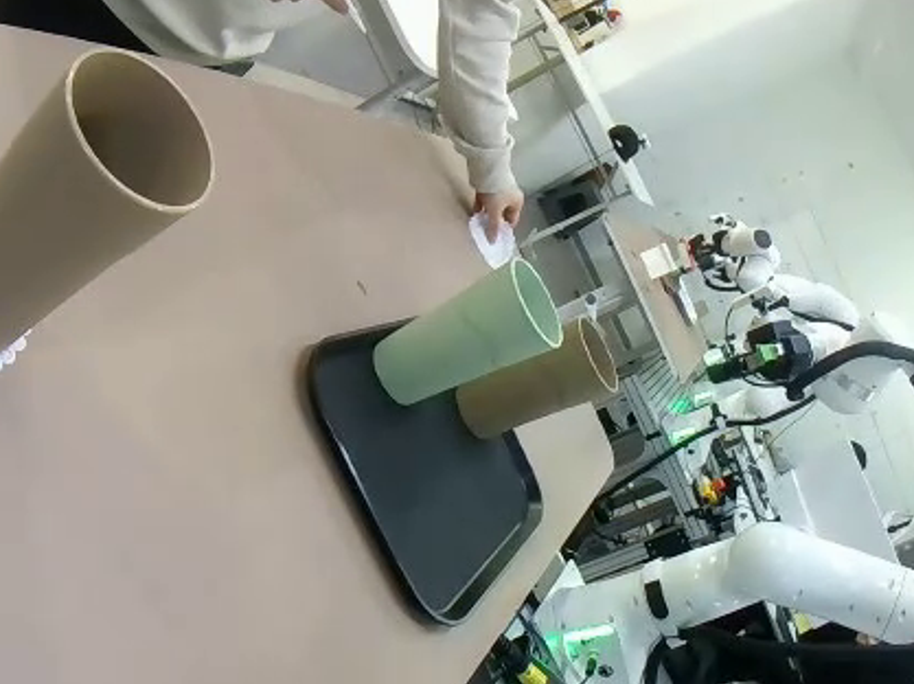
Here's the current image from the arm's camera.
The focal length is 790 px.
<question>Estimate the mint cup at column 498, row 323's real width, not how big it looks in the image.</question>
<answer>0.07 m</answer>
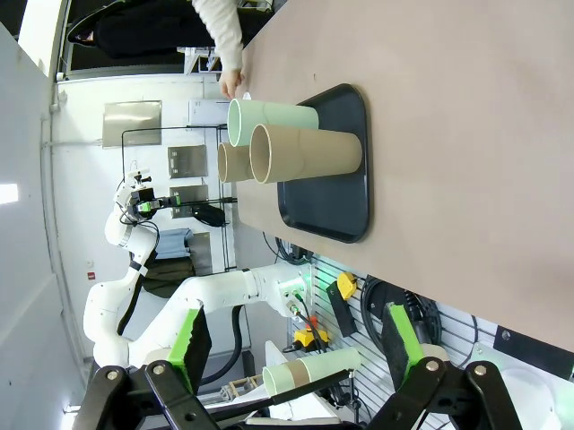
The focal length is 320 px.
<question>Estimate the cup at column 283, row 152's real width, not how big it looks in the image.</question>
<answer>0.07 m</answer>
